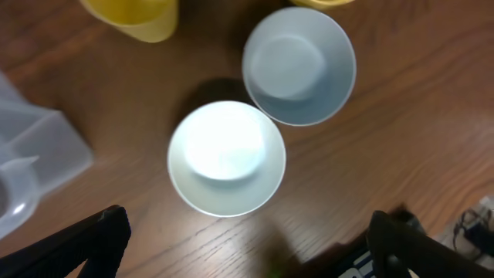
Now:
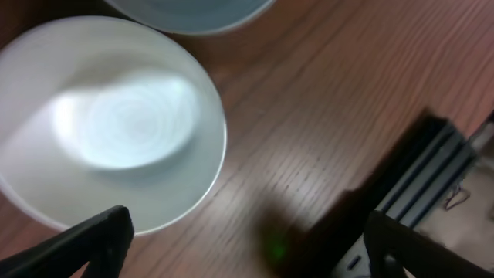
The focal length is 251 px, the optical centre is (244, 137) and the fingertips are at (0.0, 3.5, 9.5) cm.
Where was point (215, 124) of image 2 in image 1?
[276, 168]
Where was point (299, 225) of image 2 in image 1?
[297, 257]
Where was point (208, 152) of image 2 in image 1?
[263, 184]
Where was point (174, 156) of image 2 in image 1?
[239, 180]
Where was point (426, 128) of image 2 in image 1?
[400, 217]
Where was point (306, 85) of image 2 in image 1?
[326, 166]
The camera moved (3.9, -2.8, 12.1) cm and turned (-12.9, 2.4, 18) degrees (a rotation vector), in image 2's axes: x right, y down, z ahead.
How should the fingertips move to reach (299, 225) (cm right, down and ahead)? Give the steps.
Same point in image 1: (297, 257)
Lens distortion: small
With the camera's turn undone = (297, 257) rotated by (12.9, -2.4, -18) degrees = (306, 175)
Disparity in y = 175 - 225 = -50 px
Pixels from centre = 175 - 137 = 38 px
Depth = (focal length * move down - pixels from centre * move ahead) / disparity = (251 * (-2.8) - 38 * 12.1) / (-50) = (-702.8 - 459.8) / (-50) = -1162.6 / (-50) = 23.3 cm
Right of the camera = (x - centre x) * depth / focal length = (299 - 244) * 23.3 / 251 = 5.1 cm
Down from the camera = (y - centre y) * depth / focal length = (225 - 137) * 23.3 / 251 = 8.2 cm
Offset = (right, down, depth) - fingertips = (5.1, 8.2, 23.3) - (0.0, 3.5, 9.5) = (5.1, 4.7, 13.8) cm
If I closed now, would that point be between the fingertips? no
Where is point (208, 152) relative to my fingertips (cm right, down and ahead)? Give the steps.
Same point in image 1: (263, 184)
Lens distortion: small
With the camera's turn undone = (263, 184) rotated by (12.9, -2.4, -18) degrees = (257, 121)
Disparity in x = 257 - 208 = 49 px
Pixels from centre = 257 - 244 = 13 px
Depth = (focal length * move right - pixels from centre * move ahead) / disparity = (251 * 3.9 - 13 * 12.1) / 49 = (978.9 - 157.3) / 49 = 821.6 / 49 = 16.8 cm
Right of the camera = (x - centre x) * depth / focal length = (208 - 244) * 16.8 / 251 = -2.4 cm
Down from the camera = (y - centre y) * depth / focal length = (152 - 137) * 16.8 / 251 = 1.0 cm
Offset = (right, down, depth) - fingertips = (-2.4, 1.0, 16.8) - (0.0, 3.5, 9.5) = (-2.4, -2.5, 7.3) cm
If I closed now, would that point be between the fingertips? no
